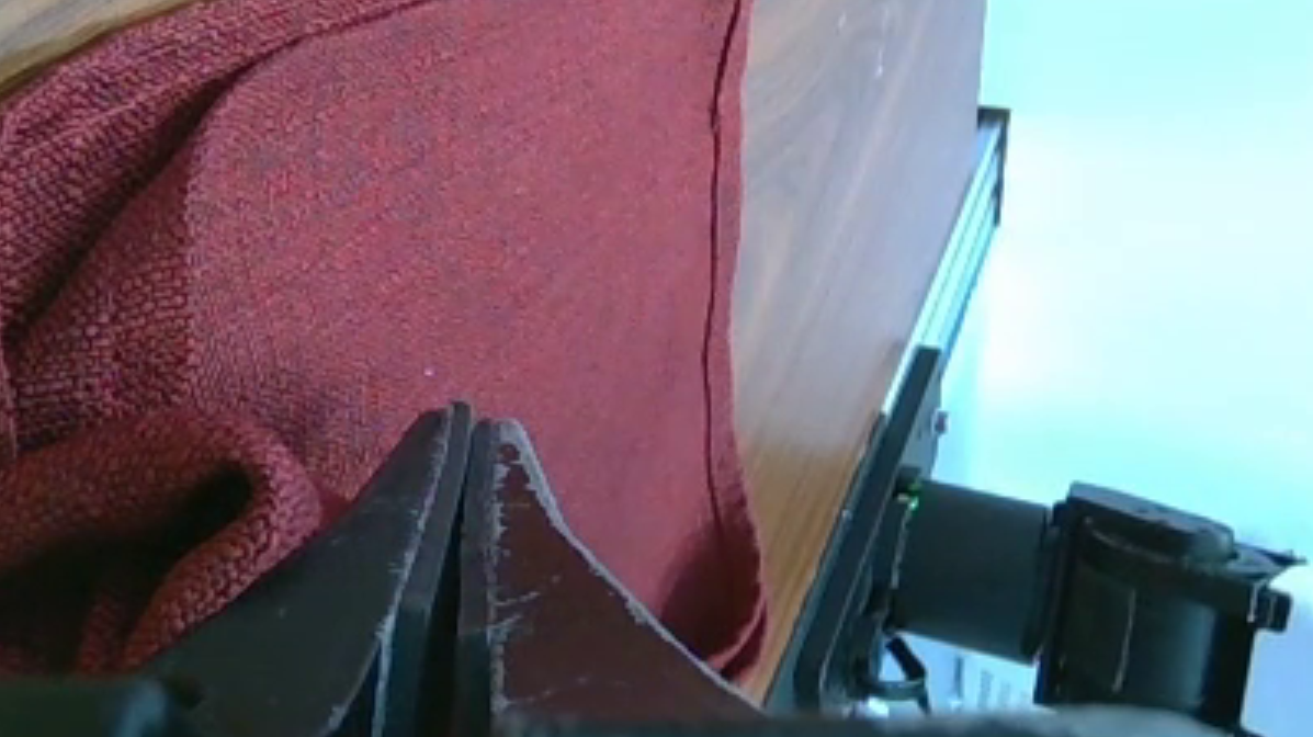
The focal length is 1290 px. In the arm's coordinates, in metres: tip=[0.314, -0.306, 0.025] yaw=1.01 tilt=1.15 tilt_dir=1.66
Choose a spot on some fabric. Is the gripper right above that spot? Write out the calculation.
Fabric: at (380, 185)
Where the gripper would land: (328, 409)
Offset right in the image ≈ 0.012 m
Offset up in the image ≈ 0.026 m
Image right, in the arm's axes = (cos(yaw), sin(yaw)) = (cos(1.01), sin(1.01)) = (0.532, 0.847)
Image up, in the arm's axes = (-sin(yaw), cos(yaw)) = (-0.847, 0.532)
Move = offset right × image right + offset up × image up = 0.012 × (0.532, 0.847) + 0.026 × (-0.847, 0.532) = (-0.016, 0.024) m
Goal = tip + move = (0.314, -0.306) + (-0.016, 0.024) = (0.298, -0.282) m
Distance to move = √((-0.016)² + 0.024²) = 0.029 m
Lined up (within 0.02 m)? 0.029 ≥ 0.02, so no
